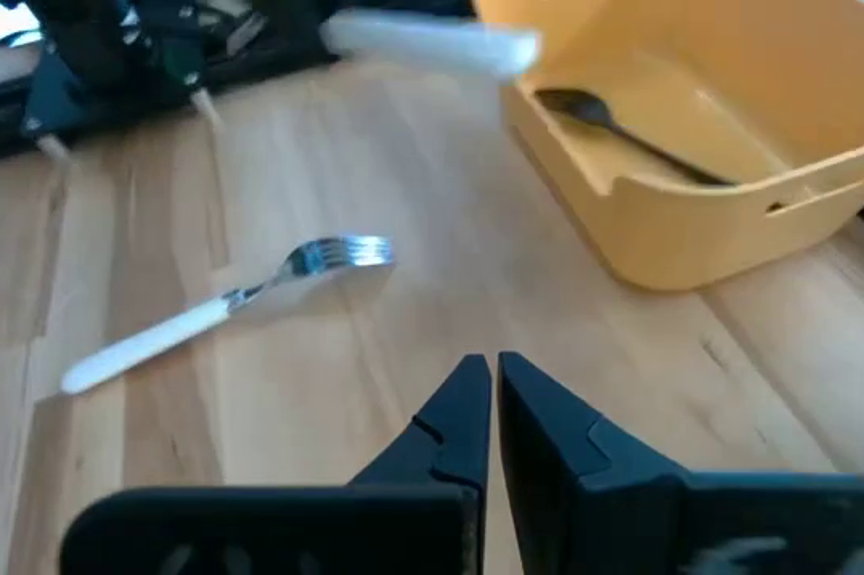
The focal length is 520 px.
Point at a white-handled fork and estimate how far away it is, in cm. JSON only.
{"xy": [224, 305], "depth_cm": 25.5}
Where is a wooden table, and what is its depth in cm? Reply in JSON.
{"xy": [320, 416], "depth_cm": 22.6}
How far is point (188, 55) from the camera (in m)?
0.372
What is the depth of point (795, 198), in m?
0.189
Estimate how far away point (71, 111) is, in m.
0.352
